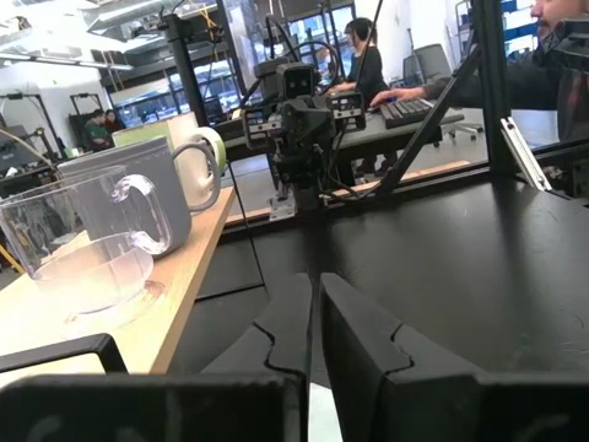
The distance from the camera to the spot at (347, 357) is 0.077 m.
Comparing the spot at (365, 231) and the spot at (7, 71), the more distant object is the spot at (7, 71).
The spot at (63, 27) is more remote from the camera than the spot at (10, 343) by 4.170 m.
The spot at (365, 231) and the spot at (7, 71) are 5.312 m apart.
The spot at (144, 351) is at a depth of 0.193 m.
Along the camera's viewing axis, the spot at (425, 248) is 0.543 m out.
